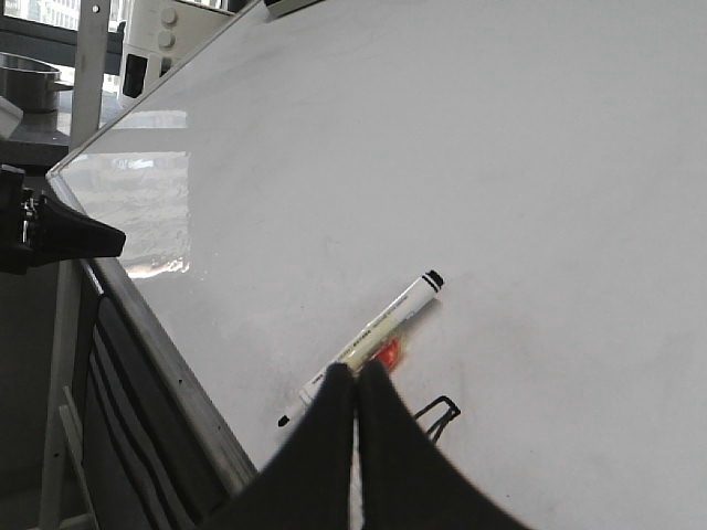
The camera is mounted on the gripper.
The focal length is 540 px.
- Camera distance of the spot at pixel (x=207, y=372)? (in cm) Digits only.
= 42.2
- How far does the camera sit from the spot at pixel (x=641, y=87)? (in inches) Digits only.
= 15.9
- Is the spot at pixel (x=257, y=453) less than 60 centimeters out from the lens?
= Yes.
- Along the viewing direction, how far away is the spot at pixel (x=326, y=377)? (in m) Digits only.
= 0.101
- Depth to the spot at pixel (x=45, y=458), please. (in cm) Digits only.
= 106.1
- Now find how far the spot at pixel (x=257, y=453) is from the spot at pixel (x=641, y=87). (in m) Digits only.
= 0.377
